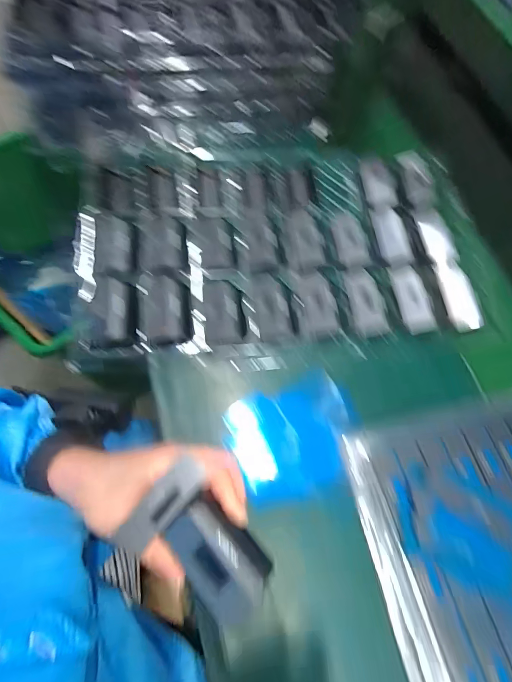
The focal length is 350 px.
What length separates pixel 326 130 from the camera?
52.7cm

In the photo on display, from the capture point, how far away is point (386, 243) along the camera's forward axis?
448 mm

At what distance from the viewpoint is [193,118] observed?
47.7cm

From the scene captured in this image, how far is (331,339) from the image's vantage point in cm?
39.4

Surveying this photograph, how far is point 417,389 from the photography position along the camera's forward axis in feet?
1.276

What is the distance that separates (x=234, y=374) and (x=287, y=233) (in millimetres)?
188

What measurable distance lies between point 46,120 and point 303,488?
55.3 centimetres

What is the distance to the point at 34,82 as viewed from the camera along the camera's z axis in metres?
0.419

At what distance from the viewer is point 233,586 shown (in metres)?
0.219

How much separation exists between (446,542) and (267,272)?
0.317m

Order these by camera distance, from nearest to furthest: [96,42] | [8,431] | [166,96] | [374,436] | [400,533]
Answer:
1. [8,431]
2. [400,533]
3. [374,436]
4. [96,42]
5. [166,96]

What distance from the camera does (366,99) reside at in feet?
1.604

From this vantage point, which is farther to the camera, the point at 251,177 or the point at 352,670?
the point at 251,177

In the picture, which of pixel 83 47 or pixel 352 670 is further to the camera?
pixel 83 47

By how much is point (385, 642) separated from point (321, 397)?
236 mm

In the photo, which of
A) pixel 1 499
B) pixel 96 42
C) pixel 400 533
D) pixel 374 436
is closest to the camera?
pixel 1 499

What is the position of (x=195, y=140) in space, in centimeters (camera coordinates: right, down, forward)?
(-8.9, -29.3, 50.6)

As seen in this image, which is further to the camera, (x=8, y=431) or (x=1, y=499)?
(x=8, y=431)

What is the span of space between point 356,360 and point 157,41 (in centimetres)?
43.2

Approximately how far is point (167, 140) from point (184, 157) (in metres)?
0.049

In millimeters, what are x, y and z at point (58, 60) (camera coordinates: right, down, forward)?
(-221, -314, 388)

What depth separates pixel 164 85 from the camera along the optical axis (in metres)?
0.432

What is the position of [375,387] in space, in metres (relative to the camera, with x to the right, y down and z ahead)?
(0.132, 0.051, 0.384)
